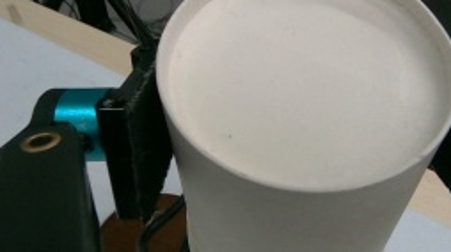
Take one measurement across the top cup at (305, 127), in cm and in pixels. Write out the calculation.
Physical size ≈ 5.3 cm
Opposite edges: (169, 127), (448, 127)
Apparent size = 448 − 169 = 279 px
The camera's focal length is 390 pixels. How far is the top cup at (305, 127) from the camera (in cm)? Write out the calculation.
Distance from the camera = focal length × physical size ÷ apparent size = 390 × 5.3 ÷ 279 = 7.4 cm
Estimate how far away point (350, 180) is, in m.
0.069
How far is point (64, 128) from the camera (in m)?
0.073
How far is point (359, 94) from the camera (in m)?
0.081
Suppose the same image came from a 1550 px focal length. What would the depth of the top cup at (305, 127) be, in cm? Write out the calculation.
Distance from the camera = focal length × physical size ÷ apparent size = 1550 × 5.3 ÷ 279 = 29.4 cm
